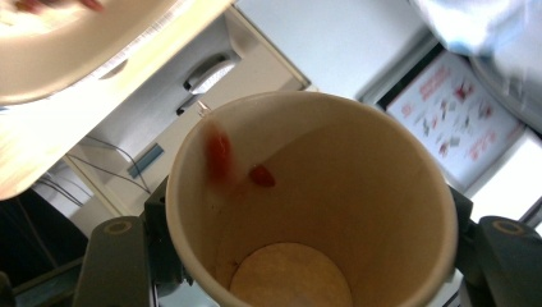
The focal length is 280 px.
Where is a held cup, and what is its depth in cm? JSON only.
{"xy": [358, 192], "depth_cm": 10.8}
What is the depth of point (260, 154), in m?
0.111
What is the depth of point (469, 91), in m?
1.451
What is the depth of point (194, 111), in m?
1.456
